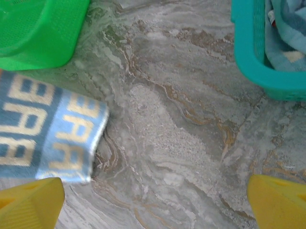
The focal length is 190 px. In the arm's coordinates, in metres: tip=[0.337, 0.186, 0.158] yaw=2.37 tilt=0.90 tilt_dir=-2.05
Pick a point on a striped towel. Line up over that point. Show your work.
Striped towel: pixel (48, 128)
Going straight down, the gripper lands at: (198, 189)
Error right in the picture ≈ -0.167 m
Error up in the picture ≈ 0.074 m
Picture right, in the arm's axes = (cos(yaw), sin(yaw)) = (cos(2.37), sin(2.37)) = (-0.717, 0.697)
Picture up, in the arm's axes = (-sin(yaw), cos(yaw)) = (-0.697, -0.717)
Move = error right · picture right + error up · picture up = -0.167 · (-0.717, 0.697) + 0.074 · (-0.697, -0.717) = (0.068, -0.169) m
New position = tip + move = (0.337, 0.186) + (0.068, -0.169) = (0.405, 0.017) m
Length of the move = √(0.068² + (-0.169)²) = 0.182 m
Lined up to begin with (within 0.02 m)? 0.182 ≥ 0.02, so no
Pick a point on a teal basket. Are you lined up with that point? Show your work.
Teal basket: pixel (253, 66)
Going straight down, the gripper lands at: (198, 189)
Error right in the picture ≈ 0.063 m
Error up in the picture ≈ 0.078 m
Picture right, in the arm's axes = (cos(yaw), sin(yaw)) = (cos(2.37), sin(2.37)) = (-0.717, 0.697)
Picture up, in the arm's axes = (-sin(yaw), cos(yaw)) = (-0.697, -0.717)
Move = error right · picture right + error up · picture up = 0.063 · (-0.717, 0.697) + 0.078 · (-0.697, -0.717) = (-0.100, -0.012) m
New position = tip + move = (0.337, 0.186) + (-0.100, -0.012) = (0.237, 0.174) m
Length of the move = √((-0.100)² + (-0.012)²) = 0.101 m
Lined up (within 0.02 m)? 0.101 ≥ 0.02, so no
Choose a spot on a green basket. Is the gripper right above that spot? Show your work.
Green basket: pixel (38, 33)
Going straight down, the gripper lands at: (198, 189)
Error right in the picture ≈ -0.194 m
Error up in the picture ≈ 0.217 m
Picture right, in the arm's axes = (cos(yaw), sin(yaw)) = (cos(2.37), sin(2.37)) = (-0.717, 0.697)
Picture up, in the arm's axes = (-sin(yaw), cos(yaw)) = (-0.697, -0.717)
Move = error right · picture right + error up · picture up = -0.194 · (-0.717, 0.697) + 0.217 · (-0.697, -0.717) = (-0.012, -0.291) m
New position = tip + move = (0.337, 0.186) + (-0.012, -0.291) = (0.325, -0.105) m
Length of the move = √((-0.012)² + (-0.291)²) = 0.291 m
Lined up (within 0.02 m)? 0.291 ≥ 0.02, so no
